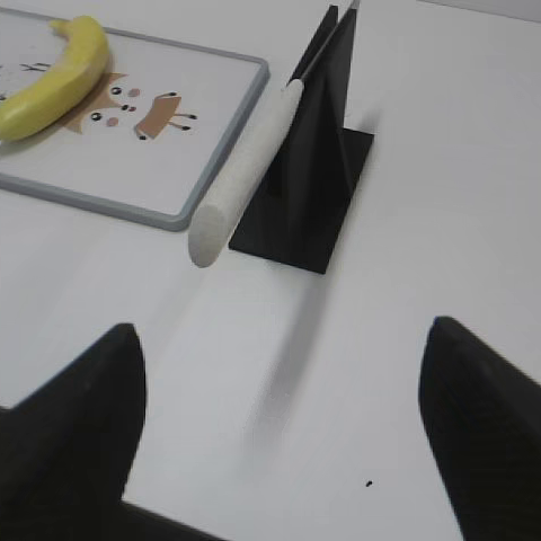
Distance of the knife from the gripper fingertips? Approx. 0.167 m
